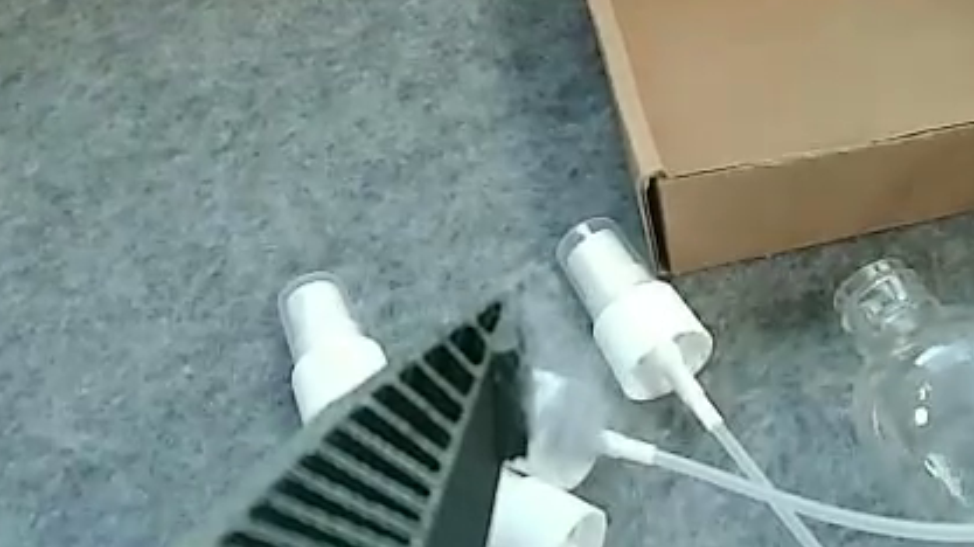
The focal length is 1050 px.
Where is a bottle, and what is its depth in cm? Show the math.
Location: (954, 393)
Edges: (937, 516), (947, 306)
Size in pixels = √((947 − 937)² + (516 − 306)²) = 210 px
Real size ≈ 4.8 cm
Depth = focal length × real size / size in pixels = 1050 × 4.8 / 210 = 24.0 cm
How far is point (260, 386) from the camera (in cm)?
25.6
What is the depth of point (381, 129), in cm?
30.2
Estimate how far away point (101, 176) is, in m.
0.306
